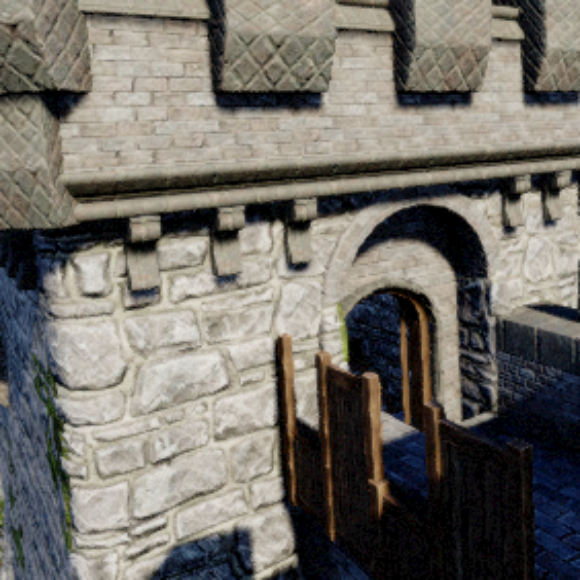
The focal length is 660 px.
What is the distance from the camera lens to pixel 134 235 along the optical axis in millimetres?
7346

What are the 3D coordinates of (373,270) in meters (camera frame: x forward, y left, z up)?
(10.24, -1.34, 0.35)

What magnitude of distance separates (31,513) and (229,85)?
819 centimetres

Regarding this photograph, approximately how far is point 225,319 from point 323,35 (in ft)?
11.9

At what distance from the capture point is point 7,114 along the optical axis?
21.4 feet

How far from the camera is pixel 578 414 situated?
9.35 meters

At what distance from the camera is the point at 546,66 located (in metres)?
9.16

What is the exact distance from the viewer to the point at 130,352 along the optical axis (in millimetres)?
7944

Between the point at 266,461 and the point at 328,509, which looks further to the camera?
the point at 266,461

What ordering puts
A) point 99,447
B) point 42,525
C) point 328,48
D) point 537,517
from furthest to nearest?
point 42,525
point 99,447
point 328,48
point 537,517

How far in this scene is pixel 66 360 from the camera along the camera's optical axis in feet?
25.5

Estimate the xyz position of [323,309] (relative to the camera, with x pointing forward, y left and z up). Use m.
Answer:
(9.04, -0.50, -0.22)

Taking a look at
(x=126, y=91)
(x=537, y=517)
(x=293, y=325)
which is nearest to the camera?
(x=537, y=517)

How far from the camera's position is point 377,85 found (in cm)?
830

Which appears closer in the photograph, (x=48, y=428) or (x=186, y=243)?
(x=186, y=243)

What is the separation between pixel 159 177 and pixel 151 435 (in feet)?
10.0

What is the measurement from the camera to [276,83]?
288 inches

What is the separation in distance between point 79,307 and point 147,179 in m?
1.62

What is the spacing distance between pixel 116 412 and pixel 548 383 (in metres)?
6.06

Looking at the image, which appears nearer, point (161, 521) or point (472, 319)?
point (161, 521)

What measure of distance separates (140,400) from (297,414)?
6.98 feet

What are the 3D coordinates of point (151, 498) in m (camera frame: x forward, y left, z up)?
(8.39, 1.55, -2.36)

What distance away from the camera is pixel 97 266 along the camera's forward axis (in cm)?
759
